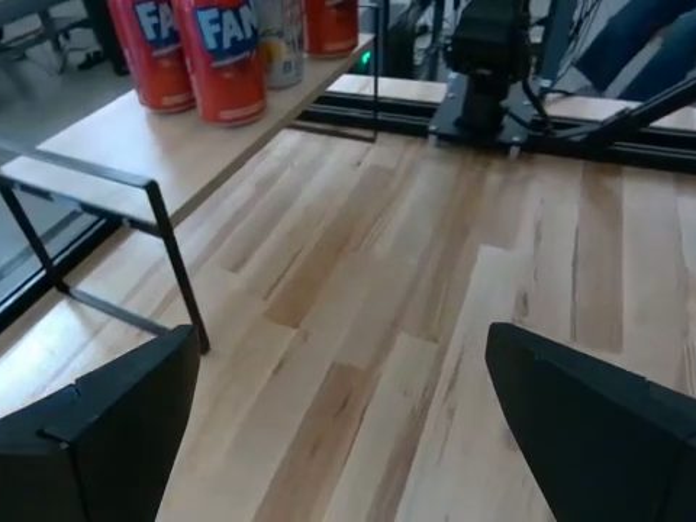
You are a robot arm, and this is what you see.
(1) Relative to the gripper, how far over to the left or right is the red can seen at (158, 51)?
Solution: 14.1 cm to the left
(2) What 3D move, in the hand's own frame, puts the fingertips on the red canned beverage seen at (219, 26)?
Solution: 7.7 cm to the left; 10.5 cm up; 30.5 cm forward
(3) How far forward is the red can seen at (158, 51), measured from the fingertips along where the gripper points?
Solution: 35.7 cm
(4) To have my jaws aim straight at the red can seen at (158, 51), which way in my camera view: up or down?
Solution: up
